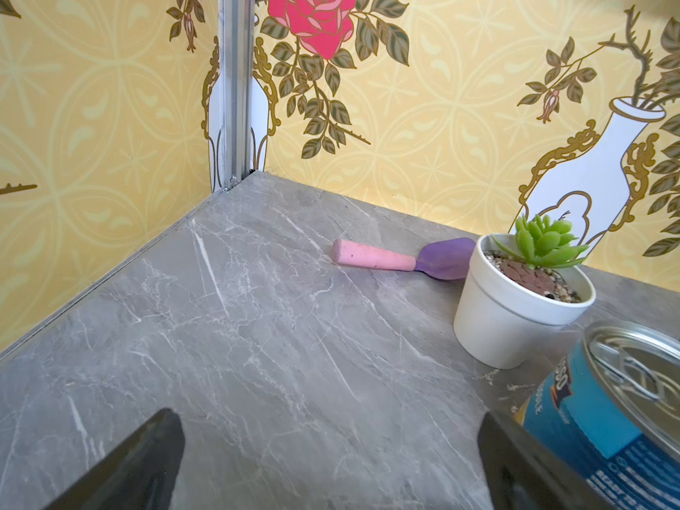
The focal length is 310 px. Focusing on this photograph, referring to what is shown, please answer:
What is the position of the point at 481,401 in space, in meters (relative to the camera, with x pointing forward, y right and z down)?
(0.264, 0.115, 0.111)

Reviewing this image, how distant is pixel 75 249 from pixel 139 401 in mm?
181

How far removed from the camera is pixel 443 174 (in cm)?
49.8

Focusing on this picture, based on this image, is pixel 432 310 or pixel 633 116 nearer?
pixel 432 310

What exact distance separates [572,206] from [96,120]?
24.14 inches

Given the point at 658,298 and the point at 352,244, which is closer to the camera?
the point at 352,244

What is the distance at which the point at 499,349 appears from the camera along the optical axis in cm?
28.0

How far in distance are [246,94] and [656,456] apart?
0.54m

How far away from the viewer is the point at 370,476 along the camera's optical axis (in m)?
0.20

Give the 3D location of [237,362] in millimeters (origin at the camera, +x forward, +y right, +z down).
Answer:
(243, -81, 79)

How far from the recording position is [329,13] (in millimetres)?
422

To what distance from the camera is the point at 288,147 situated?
1.724 feet

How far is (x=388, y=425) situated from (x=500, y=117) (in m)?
0.41

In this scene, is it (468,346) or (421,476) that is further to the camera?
(468,346)

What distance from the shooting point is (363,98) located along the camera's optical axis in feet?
1.53

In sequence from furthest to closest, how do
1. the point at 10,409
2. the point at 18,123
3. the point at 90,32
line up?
the point at 90,32
the point at 18,123
the point at 10,409

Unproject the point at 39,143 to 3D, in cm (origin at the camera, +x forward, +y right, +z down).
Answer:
(23.8, -24.1, -8.4)

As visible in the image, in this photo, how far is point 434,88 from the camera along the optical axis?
44.4cm

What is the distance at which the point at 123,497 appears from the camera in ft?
0.23

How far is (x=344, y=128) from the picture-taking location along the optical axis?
493 mm

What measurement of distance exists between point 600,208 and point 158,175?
62.0 centimetres

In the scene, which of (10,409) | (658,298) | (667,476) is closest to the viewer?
(667,476)

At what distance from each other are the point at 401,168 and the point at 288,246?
238mm
